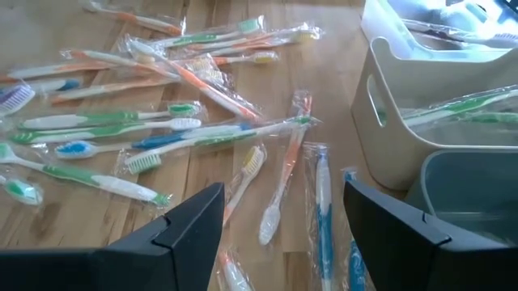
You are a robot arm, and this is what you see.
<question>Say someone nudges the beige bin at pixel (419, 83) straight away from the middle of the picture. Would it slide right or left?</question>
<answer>right</answer>
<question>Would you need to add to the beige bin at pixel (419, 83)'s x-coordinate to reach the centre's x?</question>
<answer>no</answer>
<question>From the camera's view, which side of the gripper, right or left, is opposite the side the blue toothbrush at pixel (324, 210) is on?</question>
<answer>left</answer>
